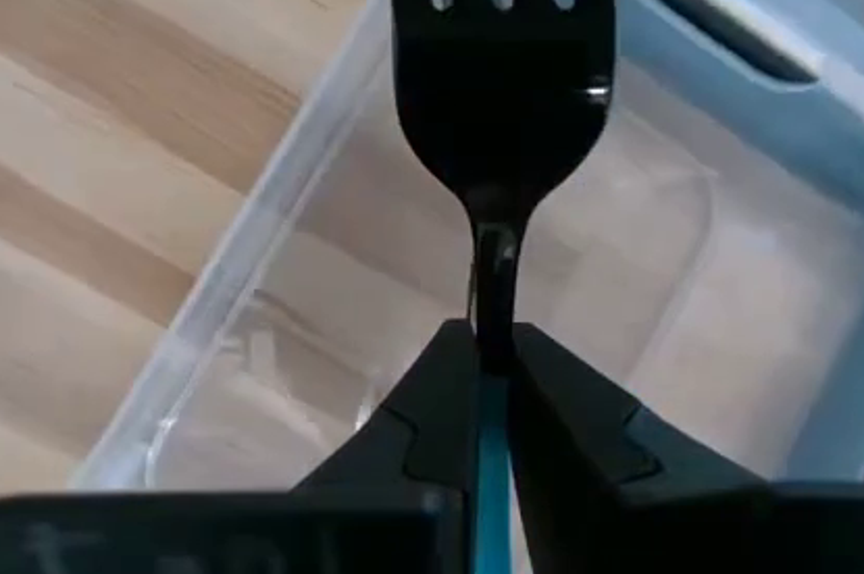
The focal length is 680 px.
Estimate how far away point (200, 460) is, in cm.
19.5
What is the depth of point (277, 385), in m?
0.20
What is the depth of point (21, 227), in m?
0.18
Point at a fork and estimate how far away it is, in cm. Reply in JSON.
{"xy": [500, 65], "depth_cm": 9.4}
